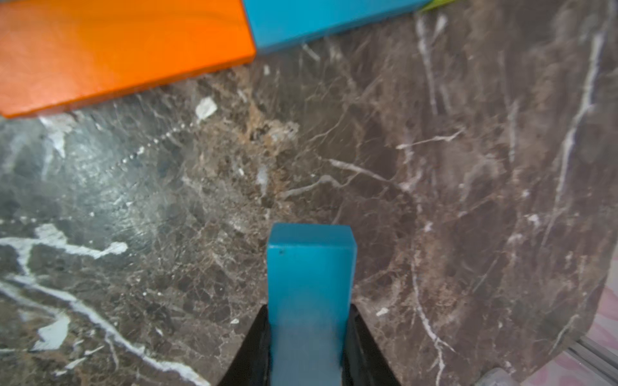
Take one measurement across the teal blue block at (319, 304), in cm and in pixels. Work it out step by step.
Actual span: about 2.9 cm
Edges: (268, 304), (349, 304)
Apparent span = 349 - 268 = 81 px
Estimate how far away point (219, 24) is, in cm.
8.2
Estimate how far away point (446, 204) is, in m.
0.168
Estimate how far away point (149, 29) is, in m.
0.077
